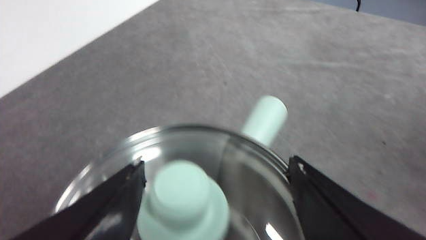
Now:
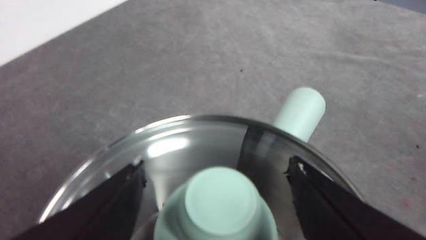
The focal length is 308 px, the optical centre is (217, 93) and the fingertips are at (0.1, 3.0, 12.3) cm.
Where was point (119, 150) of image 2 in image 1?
[114, 156]
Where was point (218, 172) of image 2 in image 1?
[179, 166]
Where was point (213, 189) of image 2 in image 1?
[175, 178]
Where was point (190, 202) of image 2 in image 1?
[158, 188]
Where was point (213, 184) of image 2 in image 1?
[175, 174]
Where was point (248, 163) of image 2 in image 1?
[221, 164]
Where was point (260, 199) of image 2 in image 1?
[213, 184]
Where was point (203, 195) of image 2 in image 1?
[167, 182]
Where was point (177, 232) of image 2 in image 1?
[154, 214]
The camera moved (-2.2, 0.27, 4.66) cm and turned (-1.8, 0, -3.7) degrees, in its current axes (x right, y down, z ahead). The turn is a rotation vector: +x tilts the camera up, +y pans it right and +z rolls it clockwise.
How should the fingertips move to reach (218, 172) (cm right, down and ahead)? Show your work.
Match in image 1: (179, 166)
Lens distortion: small
With the camera's turn undone = (179, 166) rotated by (1.8, 0, 3.7) degrees = (175, 153)
Parallax in x = 175 - 218 = -43 px
Pixels from centre = 175 - 217 = -42 px
Depth = (focal length · move right - pixels from centre · move ahead) / parallax = (308 · (-2.2) - (-42) · 4.66) / (-43) = (-677.6 - (-195.72)) / (-43) = -481.88 / (-43) = 11.2 cm
Right of the camera = (x - centre x) · depth / focal length = (218 - 217) · 11.2 / 308 = 0.0 cm
Down from the camera = (y - centre y) · depth / focal length = (172 - 93) · 11.2 / 308 = 2.9 cm
From the fingertips = (right, down, depth) - fingertips = (0.0, 2.9, 11.2) - (0.1, 3.0, 12.3) = (-0.1, -0.1, -1.1) cm
Would the fingertips close on that exact spot? yes
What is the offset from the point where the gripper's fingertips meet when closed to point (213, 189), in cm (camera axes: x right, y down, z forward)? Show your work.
Match in image 1: (175, 178)
Lens distortion: small
With the camera's turn undone = (175, 178) rotated by (1.8, 0, 3.7) degrees = (170, 165)
Parallax in x = 170 - 213 = -43 px
Pixels from centre = 170 - 217 = -47 px
Depth = (focal length · move right - pixels from centre · move ahead) / parallax = (308 · (-2.2) - (-47) · 4.66) / (-43) = (-677.6 - (-219.02)) / (-43) = -458.58 / (-43) = 10.7 cm
Right of the camera = (x - centre x) · depth / focal length = (213 - 217) · 10.7 / 308 = -0.1 cm
Down from the camera = (y - centre y) · depth / focal length = (189 - 93) · 10.7 / 308 = 3.3 cm
From the fingertips = (right, down, depth) - fingertips = (-0.1, 3.3, 10.7) - (0.1, 3.0, 12.3) = (-0.2, 0.3, -1.6) cm
Would the fingertips close on that exact spot? yes
